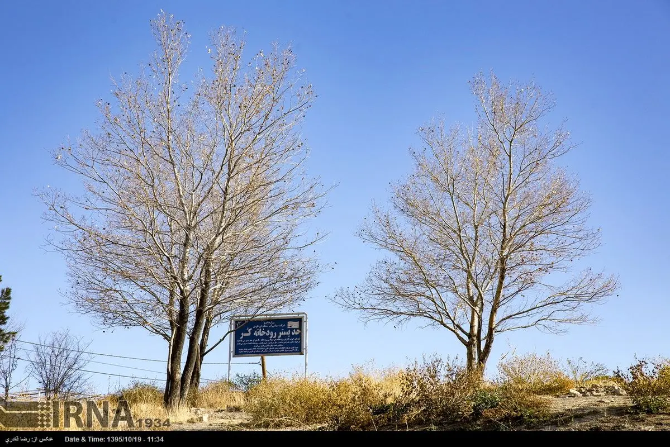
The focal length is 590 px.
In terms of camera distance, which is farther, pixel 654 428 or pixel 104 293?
pixel 104 293

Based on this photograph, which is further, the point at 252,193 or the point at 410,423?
the point at 252,193

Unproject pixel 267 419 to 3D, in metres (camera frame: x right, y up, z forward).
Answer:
(-1.13, -3.26, 9.87)

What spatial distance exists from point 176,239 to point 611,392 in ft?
32.7

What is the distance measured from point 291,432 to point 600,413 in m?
5.20

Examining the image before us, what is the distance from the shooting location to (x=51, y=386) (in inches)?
808

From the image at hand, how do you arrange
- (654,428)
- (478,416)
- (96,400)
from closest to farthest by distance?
1. (654,428)
2. (478,416)
3. (96,400)

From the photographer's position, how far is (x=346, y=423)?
9.13 meters

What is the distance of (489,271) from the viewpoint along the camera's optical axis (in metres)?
16.4

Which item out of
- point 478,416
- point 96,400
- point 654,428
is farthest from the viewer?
point 96,400

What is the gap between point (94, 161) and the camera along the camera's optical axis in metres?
13.4

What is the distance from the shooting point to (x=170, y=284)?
45.2ft

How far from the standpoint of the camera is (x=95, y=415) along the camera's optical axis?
10264 millimetres

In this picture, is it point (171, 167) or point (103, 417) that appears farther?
point (171, 167)

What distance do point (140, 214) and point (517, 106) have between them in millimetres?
10642

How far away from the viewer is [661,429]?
687 cm

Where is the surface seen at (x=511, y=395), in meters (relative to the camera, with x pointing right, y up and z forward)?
(2.64, -2.57, 8.88)

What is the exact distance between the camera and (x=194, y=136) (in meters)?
14.0

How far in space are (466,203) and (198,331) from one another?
8178 millimetres

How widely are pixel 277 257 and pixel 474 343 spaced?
5.97 meters

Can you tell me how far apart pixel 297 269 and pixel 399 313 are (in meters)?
3.67

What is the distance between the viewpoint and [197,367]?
682 inches

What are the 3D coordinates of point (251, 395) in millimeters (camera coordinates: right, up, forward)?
(-1826, -3756, 12913)
